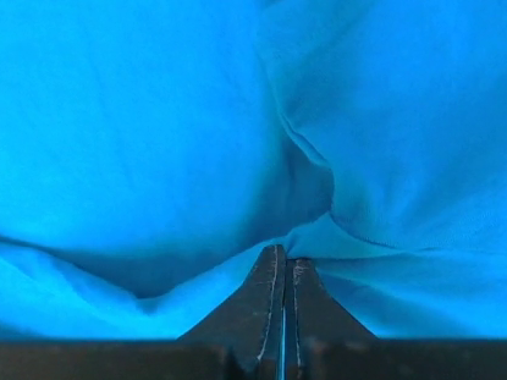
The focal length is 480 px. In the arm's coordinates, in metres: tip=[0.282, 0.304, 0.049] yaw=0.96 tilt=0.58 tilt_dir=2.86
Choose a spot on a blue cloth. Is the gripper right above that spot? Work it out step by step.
Blue cloth: pixel (431, 103)
Spot straight below the gripper: (302, 233)
Gap right in the picture ≈ 0.041 m
Gap up in the picture ≈ 0.047 m
Picture right, in the arm's axes = (cos(yaw), sin(yaw)) = (cos(0.96), sin(0.96)) = (0.574, 0.819)
Picture up, in the arm's axes = (-sin(yaw), cos(yaw)) = (-0.819, 0.574)
Move = gap right × picture right + gap up × picture up = 0.041 × (0.574, 0.819) + 0.047 × (-0.819, 0.574) = (-0.015, 0.061) m
Target = tip + move = (0.282, 0.304) + (-0.015, 0.061) = (0.267, 0.365) m
Distance to move = √((-0.015)² + 0.061²) = 0.063 m
Lined up (within 0.02 m)? 0.063 ≥ 0.02, so no
